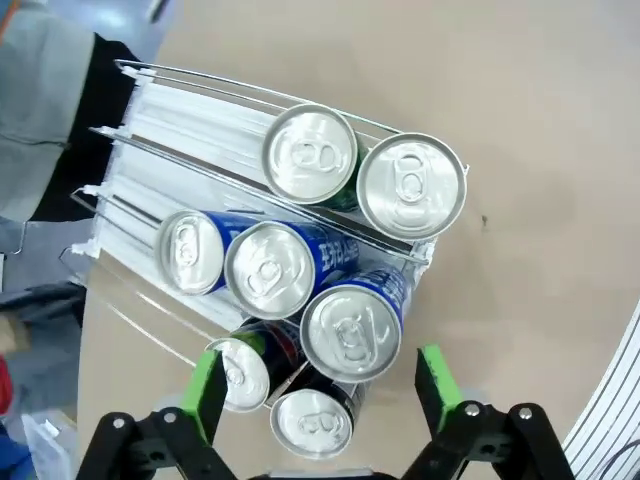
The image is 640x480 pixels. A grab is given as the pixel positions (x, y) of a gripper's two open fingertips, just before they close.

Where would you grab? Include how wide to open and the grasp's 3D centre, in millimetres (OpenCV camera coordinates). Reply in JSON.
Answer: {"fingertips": [[348, 230], [382, 124]], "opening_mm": 63, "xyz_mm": [24, -37, 198]}

